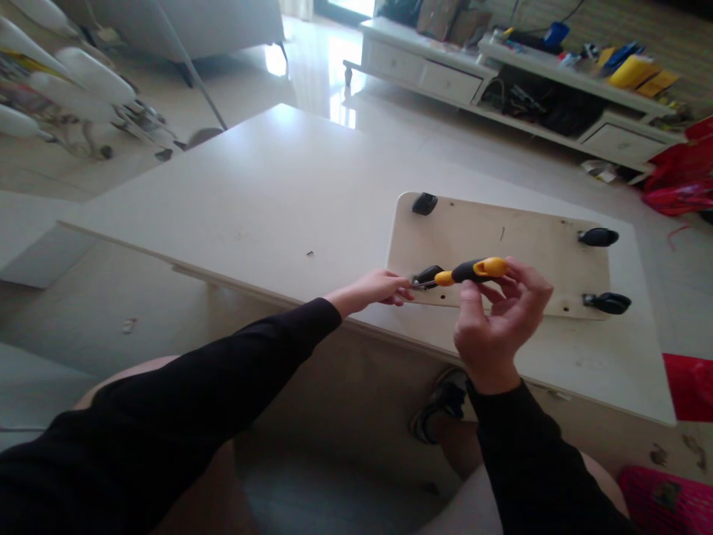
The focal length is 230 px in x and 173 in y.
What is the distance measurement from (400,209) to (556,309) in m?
0.40

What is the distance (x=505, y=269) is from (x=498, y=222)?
0.32 meters

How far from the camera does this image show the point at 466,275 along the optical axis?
0.739 ft

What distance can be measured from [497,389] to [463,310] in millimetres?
101

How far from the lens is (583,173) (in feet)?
4.72

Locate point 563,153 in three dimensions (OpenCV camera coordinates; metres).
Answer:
(1.494, -1.086, 1.502)

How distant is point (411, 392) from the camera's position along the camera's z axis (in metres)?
0.75

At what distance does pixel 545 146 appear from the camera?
1.48 metres

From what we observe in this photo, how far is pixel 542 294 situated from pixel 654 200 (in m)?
2.28

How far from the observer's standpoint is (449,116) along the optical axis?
4.993 feet

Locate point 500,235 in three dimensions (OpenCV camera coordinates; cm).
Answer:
(28.9, -8.6, 43.2)

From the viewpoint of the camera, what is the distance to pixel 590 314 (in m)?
0.41

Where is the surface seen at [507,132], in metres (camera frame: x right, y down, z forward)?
(1.044, -1.235, 1.494)

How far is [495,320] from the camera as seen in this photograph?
193 millimetres

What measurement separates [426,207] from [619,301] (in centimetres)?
42.1

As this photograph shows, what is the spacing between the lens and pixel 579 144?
4.405ft

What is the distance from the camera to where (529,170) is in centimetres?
122.8
